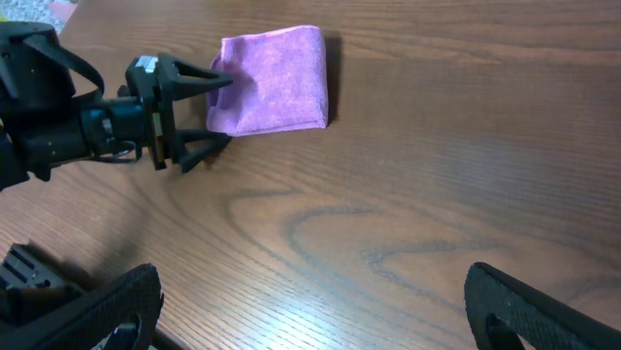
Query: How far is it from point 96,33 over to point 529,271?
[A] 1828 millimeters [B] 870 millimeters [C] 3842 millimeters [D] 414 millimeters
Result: [B] 870 millimeters
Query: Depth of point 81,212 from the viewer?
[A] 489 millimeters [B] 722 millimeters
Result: [A] 489 millimeters
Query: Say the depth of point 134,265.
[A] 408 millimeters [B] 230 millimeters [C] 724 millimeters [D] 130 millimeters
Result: [A] 408 millimeters
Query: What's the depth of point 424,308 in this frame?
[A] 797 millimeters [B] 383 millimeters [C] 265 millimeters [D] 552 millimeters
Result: [C] 265 millimeters
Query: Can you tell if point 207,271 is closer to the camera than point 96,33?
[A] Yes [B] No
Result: [A] Yes
